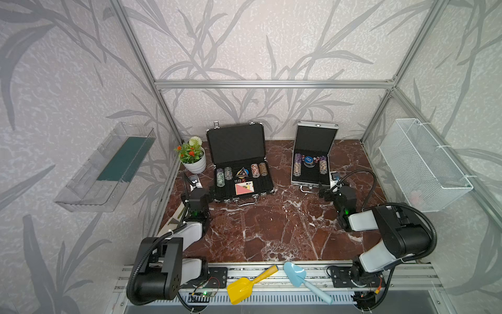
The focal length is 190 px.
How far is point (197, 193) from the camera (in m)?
0.702
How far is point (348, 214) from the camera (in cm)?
75.1
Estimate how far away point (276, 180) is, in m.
1.039
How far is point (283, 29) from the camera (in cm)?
79.7
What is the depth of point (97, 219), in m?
0.665
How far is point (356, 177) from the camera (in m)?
1.059
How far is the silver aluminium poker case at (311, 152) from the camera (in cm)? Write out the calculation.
Actual size ~ 21.1 cm
Endpoints: (293, 150), (329, 155)
Size in the image = sqrt((329 - 293)**2 + (155 - 150)**2) = 36 px
Distance = focal length * actual size / size in the image = 190 * 21.1 / 36 = 111.4 cm
